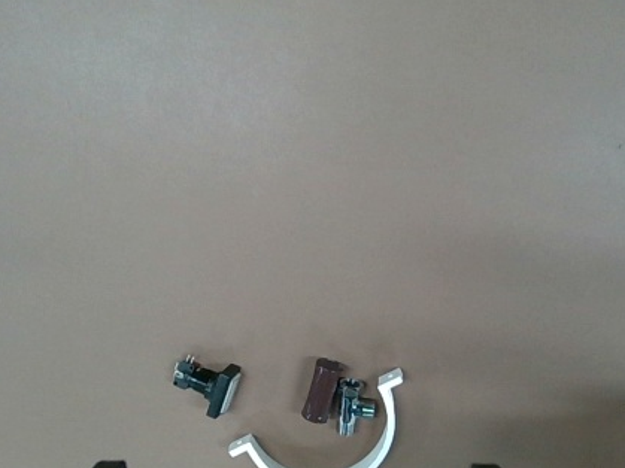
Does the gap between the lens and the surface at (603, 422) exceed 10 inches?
Yes.

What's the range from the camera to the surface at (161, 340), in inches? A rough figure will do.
24 inches.

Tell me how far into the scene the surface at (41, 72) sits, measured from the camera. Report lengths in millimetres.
567 millimetres.

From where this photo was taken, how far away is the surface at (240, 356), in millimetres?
598 millimetres.

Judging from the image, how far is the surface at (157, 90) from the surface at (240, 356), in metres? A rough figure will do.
0.28 metres.

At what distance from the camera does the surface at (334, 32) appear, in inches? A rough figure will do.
22 inches.

